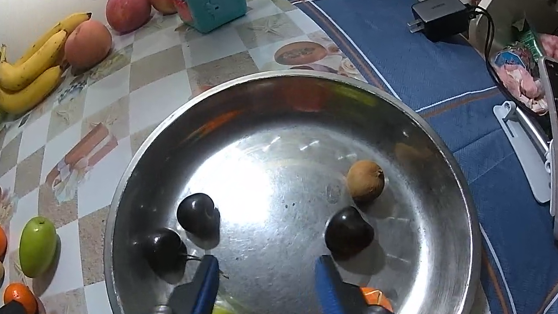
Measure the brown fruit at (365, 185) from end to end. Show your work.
Physical size ≈ 2.7 cm
Edge pixels: (365, 160), (365, 203)
Size in pixels = 203 − 160 = 43 px
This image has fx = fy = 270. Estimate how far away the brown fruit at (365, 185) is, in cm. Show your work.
Distance = focal length × physical size ÷ size in pixels = 270 × 2.7 ÷ 43 = 17.0 cm
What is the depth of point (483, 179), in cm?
16.7
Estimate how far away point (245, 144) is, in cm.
19.9
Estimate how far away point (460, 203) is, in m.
0.133
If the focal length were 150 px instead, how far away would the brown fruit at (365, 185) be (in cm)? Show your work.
Distance = focal length × physical size ÷ size in pixels = 150 × 2.7 ÷ 43 = 9.4 cm
